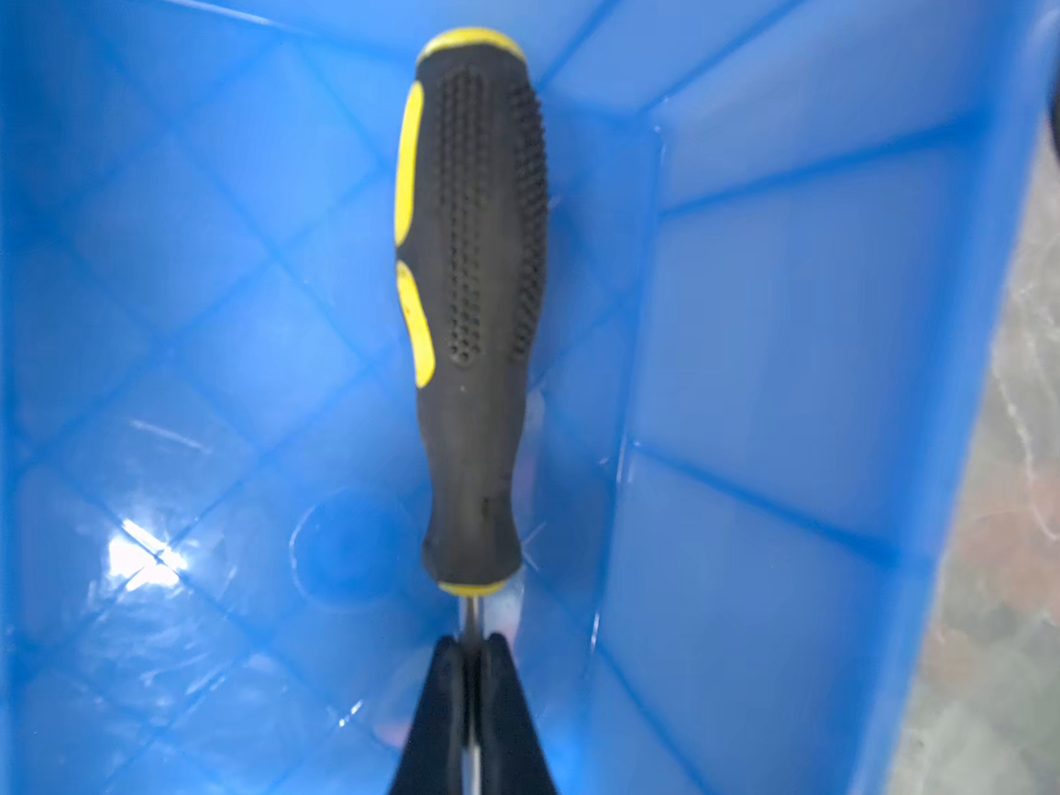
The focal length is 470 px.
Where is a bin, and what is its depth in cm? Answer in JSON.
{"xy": [110, 607], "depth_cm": 8.6}
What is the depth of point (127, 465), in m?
0.083
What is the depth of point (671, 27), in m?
0.073
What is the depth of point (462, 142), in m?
0.067
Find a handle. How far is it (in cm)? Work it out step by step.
Pixel: (470, 189)
Endpoints: (404, 310), (539, 314)
Size in pixels = √((539 - 404)² + (314 - 310)²) = 135 px
Real size ≈ 2.1 cm
Distance from the camera = focal length · real size / size in pixels = 470 · 2.1 / 135 = 7.3 cm
